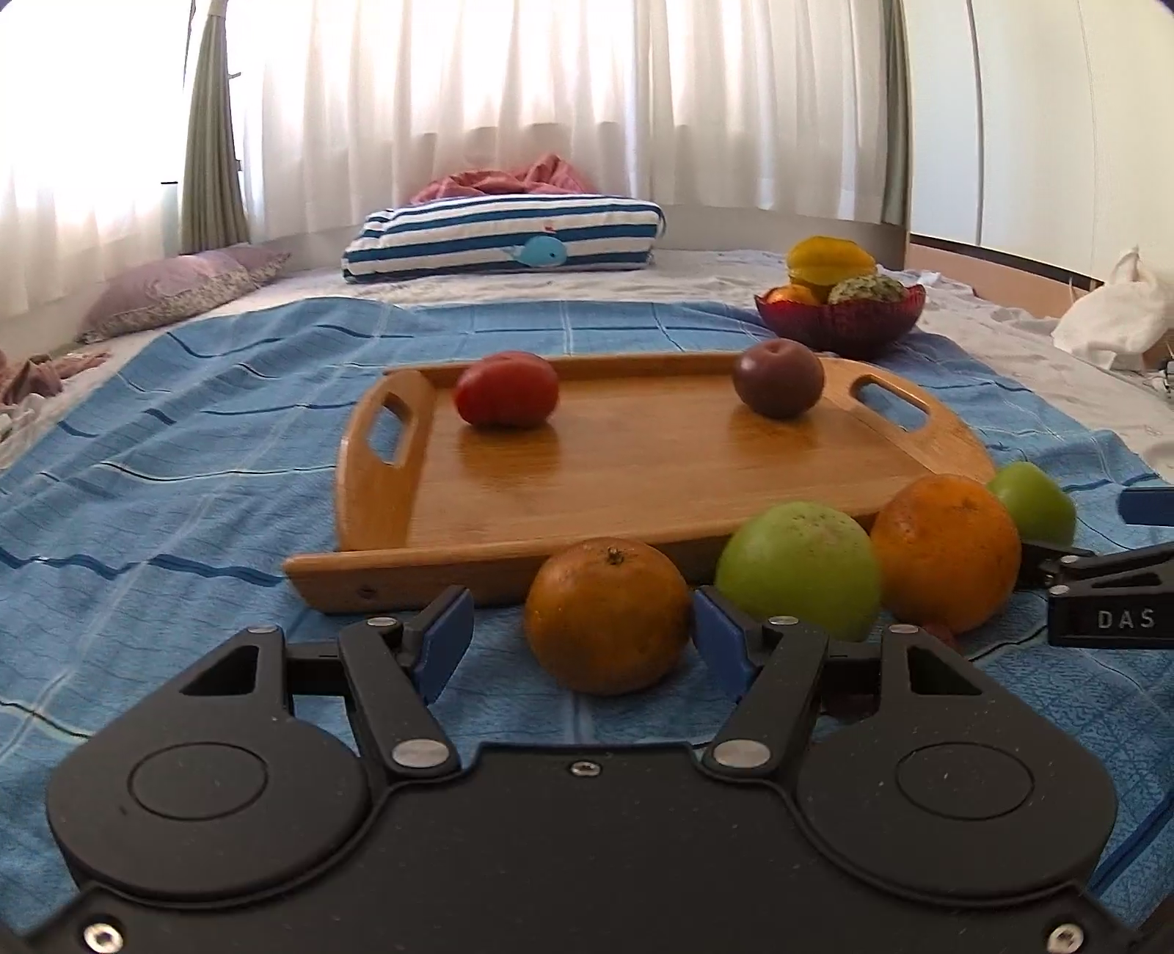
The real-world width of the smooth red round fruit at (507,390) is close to 6.4 cm.
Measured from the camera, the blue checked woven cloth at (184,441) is 32.4 cm away.
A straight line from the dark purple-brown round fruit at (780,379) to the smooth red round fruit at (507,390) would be 17.7 cm long.
